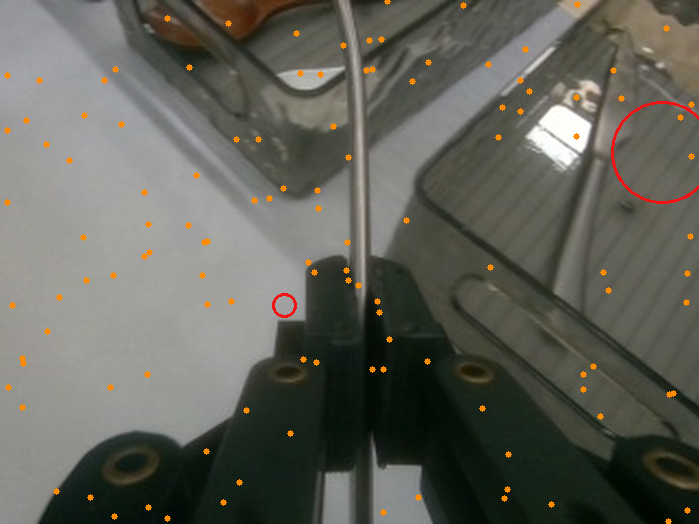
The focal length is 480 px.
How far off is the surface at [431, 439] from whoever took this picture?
Approximately 2.9 in.
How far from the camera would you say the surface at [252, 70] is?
About 7.0 in from the camera.
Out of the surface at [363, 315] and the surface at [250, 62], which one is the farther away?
I'd go with the surface at [250, 62].
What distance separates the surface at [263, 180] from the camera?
Maybe 9.6 in.
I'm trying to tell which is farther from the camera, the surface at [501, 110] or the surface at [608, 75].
Probably the surface at [608, 75].
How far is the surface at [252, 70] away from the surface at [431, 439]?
roughly 6.0 in
